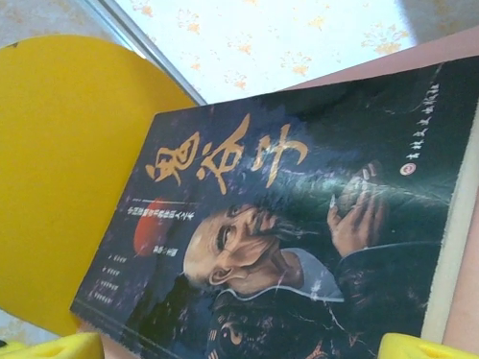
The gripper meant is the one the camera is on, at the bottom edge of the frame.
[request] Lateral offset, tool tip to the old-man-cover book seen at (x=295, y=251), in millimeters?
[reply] 19 mm to the right
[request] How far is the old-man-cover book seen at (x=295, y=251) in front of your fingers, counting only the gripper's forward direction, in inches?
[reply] around 1.9 in
